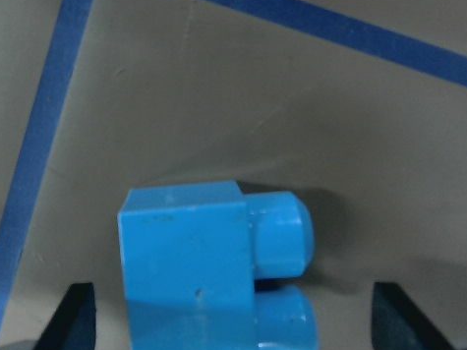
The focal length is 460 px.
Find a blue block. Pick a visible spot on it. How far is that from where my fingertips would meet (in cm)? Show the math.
Where the fingertips would meet: at (236, 292), depth ≈ 16.0 cm
Blue block: at (197, 242), depth ≈ 13.1 cm
Ahead = object depth - fingertip depth = 13.1 - 16.0 = -2.9 cm
Right of the fingertips ≈ -1.4 cm
Down from the fingertips ≈ -2.5 cm
Straight-line distance = sqrt(ahead^2 + right^2 + down^2) = sqrt((-2.9)^2 + (-1.4)^2 + (-2.5)^2) = 4.1 cm
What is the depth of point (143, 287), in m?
0.13
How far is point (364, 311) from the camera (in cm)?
16.6
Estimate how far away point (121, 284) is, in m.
0.16
